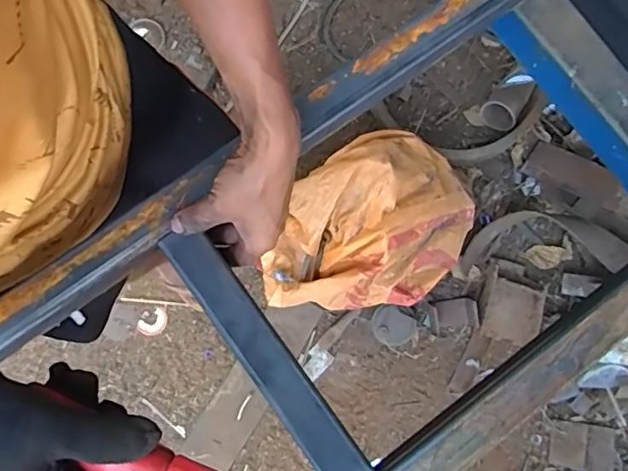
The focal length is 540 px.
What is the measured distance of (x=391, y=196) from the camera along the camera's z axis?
3.622ft

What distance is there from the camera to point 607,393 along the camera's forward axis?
4.089ft

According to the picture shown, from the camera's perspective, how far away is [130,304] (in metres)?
1.313

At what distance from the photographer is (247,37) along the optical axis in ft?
1.242

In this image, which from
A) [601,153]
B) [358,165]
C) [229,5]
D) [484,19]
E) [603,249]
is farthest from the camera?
[603,249]

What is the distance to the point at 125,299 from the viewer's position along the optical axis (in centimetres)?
131.1

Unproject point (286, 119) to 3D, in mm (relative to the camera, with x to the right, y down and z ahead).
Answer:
(-21, -87, 411)

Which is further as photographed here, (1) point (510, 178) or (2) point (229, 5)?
(1) point (510, 178)

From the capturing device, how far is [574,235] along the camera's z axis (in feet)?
4.148

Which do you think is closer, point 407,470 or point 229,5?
point 229,5

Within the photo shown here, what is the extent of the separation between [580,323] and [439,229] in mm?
701

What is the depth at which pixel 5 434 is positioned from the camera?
296mm

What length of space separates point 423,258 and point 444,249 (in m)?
0.053

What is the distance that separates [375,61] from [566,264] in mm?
1014

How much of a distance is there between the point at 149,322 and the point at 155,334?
3.0 centimetres

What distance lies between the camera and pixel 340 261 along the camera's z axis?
3.865ft

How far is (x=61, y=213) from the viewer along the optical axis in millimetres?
464

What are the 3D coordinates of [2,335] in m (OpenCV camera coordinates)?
(-0.261, 0.084, 0.455)

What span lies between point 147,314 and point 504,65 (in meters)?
1.107

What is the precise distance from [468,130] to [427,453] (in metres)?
1.096

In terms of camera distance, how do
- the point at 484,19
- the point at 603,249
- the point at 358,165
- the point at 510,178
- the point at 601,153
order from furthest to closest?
the point at 510,178 > the point at 603,249 > the point at 358,165 > the point at 601,153 > the point at 484,19

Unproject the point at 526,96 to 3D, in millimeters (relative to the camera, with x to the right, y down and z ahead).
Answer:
(522, -340, 1334)

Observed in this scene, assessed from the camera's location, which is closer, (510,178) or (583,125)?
(583,125)
